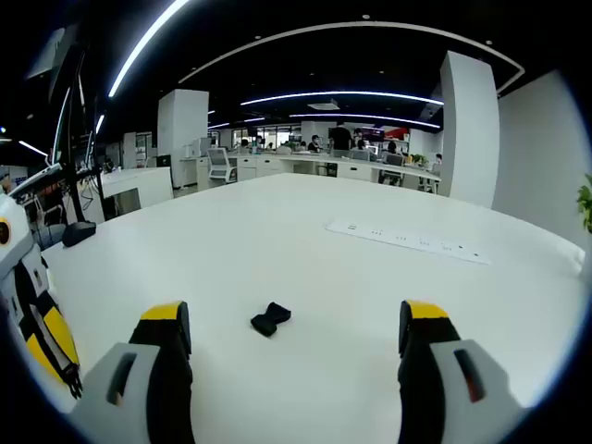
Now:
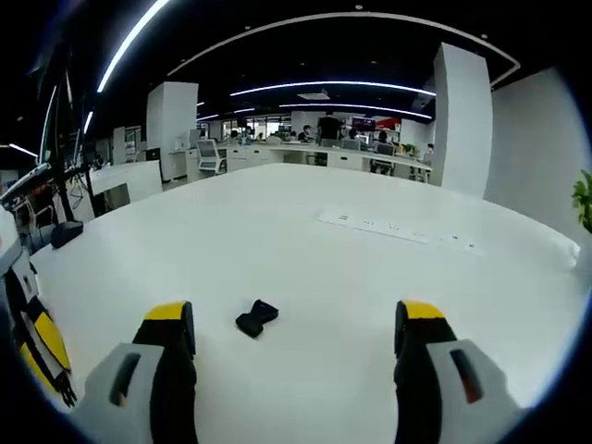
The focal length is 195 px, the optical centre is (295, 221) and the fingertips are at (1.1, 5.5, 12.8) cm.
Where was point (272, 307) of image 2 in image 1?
[285, 309]
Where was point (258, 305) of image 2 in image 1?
[272, 307]
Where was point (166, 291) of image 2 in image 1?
[173, 293]
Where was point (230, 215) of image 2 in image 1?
[242, 223]
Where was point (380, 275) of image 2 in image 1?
[386, 281]
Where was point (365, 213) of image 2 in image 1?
[374, 223]
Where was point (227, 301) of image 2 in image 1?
[241, 303]
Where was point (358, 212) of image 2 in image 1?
[367, 222]
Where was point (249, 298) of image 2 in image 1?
[263, 301]
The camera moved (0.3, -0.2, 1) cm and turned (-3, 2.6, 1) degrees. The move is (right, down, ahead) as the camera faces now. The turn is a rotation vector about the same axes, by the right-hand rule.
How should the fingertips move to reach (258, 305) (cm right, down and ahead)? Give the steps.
In image 1: (272, 307)
Lens distortion: small
Without the rotation = (272, 307) rotated by (3, -2.6, -1) degrees = (265, 296)
Parallax in y = 296 - 305 = -9 px, too small to triangulate
Depth ~ 13.4 cm
Right of the camera ~ -2.8 cm
Down from the camera ~ 6.3 cm
From the fingertips = (right, down, depth) - fingertips = (-2.8, 6.3, 13.4) - (1.1, 5.5, 12.8) = (-3.9, 0.8, 0.6) cm
Between the fingers? maybe
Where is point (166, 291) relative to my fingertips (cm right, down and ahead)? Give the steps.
In image 1: (173, 293)
Lens distortion: too large to triangulate
Depth ~ 14.2 cm
Right of the camera ~ -11.9 cm
Down from the camera ~ 6.5 cm
From the fingertips = (right, down, depth) - fingertips = (-11.9, 6.5, 14.2) - (1.1, 5.5, 12.8) = (-13.0, 1.0, 1.4) cm
Between the fingers? no
